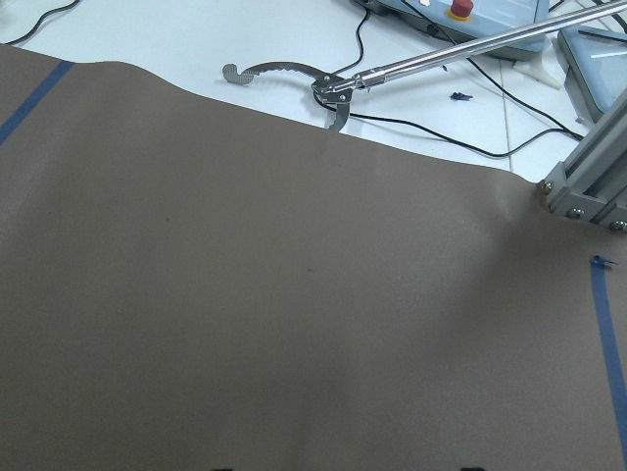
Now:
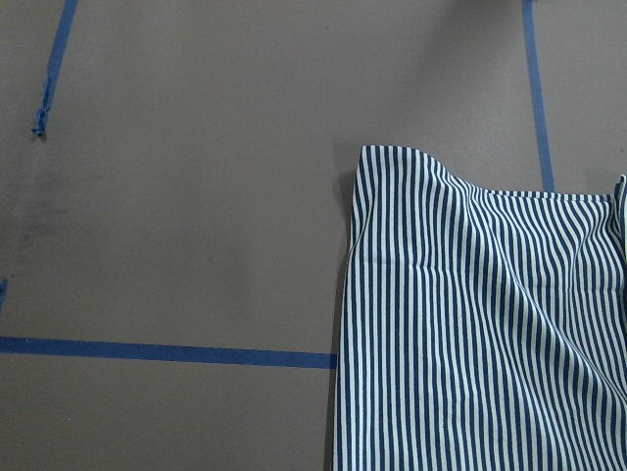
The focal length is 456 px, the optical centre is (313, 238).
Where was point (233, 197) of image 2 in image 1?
out of view
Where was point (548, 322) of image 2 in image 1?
out of view
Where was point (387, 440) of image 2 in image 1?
out of view
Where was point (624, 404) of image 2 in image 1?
out of view
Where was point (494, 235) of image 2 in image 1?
out of view
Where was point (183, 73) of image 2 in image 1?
[72, 311]
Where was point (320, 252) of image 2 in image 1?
out of view
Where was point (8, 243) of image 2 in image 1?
out of view
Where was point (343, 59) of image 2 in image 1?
[326, 322]
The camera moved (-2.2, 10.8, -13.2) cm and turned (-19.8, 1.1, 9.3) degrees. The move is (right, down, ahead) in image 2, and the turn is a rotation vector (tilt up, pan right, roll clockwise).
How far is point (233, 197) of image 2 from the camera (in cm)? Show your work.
In image 1: out of view, so can't triangulate
Depth ≈ 33.7 cm
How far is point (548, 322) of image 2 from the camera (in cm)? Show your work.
In image 1: out of view, so can't triangulate
Depth ≈ 32.4 cm
